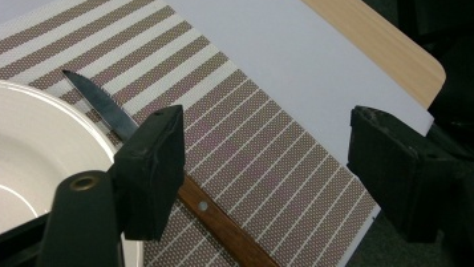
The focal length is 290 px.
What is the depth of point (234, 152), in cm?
21.3
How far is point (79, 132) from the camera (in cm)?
16.6
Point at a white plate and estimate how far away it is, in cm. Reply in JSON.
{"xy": [32, 142], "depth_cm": 16.6}
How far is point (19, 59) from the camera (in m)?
0.213
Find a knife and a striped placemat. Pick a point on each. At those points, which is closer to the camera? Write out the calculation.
Knife: pixel (247, 253), depth ≈ 17.5 cm
Striped placemat: pixel (109, 32), depth ≈ 23.9 cm
Comparison: 17.5 < 23.9
Answer: knife
